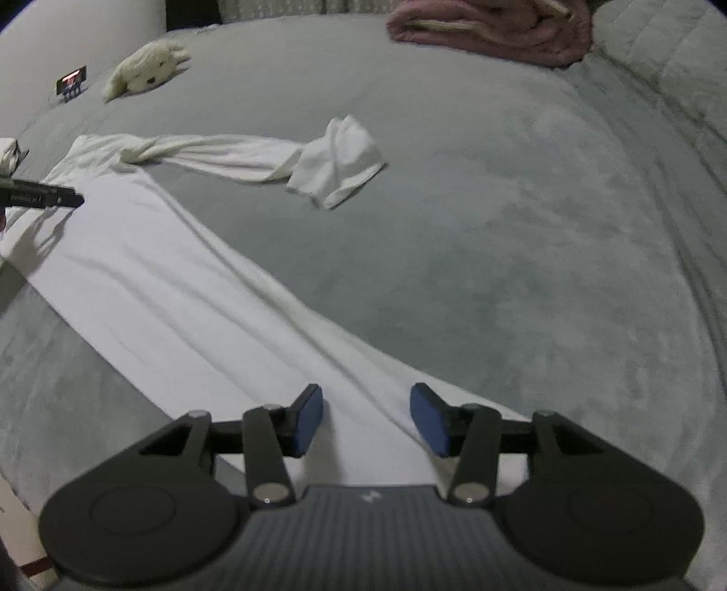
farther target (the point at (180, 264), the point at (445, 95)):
the point at (445, 95)
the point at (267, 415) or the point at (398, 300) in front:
the point at (267, 415)
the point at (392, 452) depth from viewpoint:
15cm
